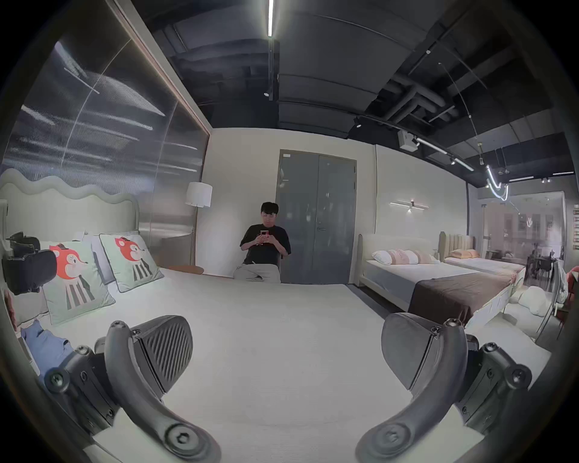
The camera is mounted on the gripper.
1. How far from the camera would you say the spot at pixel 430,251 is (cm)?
Approx. 287.9 cm
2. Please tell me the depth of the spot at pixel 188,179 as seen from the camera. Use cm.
Approx. 235.4 cm
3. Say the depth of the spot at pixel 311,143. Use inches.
Approx. 115.1 in
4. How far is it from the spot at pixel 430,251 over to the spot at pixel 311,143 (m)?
Approx. 3.353 m
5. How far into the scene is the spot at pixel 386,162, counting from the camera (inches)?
Approx. 118.6 in
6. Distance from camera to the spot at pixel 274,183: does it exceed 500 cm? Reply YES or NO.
NO
